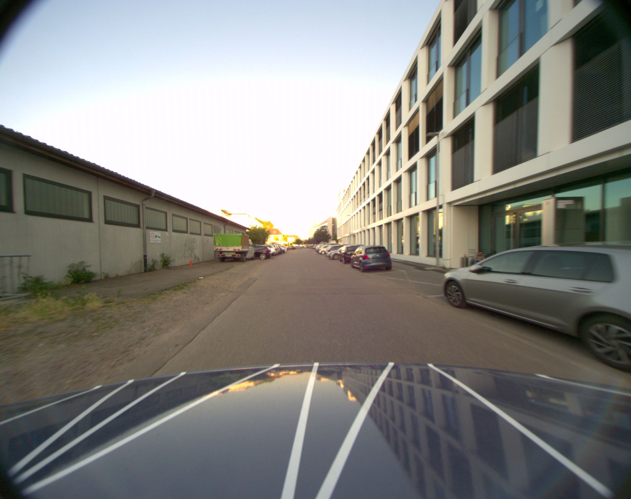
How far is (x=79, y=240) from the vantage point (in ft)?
23.2

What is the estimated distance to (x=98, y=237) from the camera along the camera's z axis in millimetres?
7771

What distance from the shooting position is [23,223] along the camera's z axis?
559 cm

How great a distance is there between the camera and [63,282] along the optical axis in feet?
21.5

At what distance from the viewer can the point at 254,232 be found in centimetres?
3258

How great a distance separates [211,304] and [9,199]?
530 cm

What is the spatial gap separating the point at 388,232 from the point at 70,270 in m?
21.3

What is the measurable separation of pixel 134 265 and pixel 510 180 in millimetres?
14821

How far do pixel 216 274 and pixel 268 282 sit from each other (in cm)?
290

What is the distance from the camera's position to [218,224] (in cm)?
2002

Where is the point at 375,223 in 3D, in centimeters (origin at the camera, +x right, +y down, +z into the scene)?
(674, -331, 2557)

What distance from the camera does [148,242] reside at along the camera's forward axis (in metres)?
10.4

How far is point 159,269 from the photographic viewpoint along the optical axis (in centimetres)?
1118

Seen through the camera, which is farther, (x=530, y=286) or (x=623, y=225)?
(x=623, y=225)

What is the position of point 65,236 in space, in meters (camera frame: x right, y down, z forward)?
(-7.53, -0.47, 6.64)

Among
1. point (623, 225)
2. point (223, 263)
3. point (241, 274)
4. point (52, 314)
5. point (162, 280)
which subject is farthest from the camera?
point (223, 263)

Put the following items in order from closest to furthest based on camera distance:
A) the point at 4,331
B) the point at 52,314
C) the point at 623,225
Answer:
the point at 4,331 < the point at 52,314 < the point at 623,225

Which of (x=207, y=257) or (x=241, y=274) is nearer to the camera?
(x=241, y=274)

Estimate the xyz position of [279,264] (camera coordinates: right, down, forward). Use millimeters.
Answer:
(-2997, 988, 17977)

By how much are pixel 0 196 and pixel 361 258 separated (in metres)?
12.2

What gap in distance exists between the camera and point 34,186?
19.3 ft

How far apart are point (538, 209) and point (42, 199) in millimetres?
15731

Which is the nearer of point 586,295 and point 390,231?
point 586,295
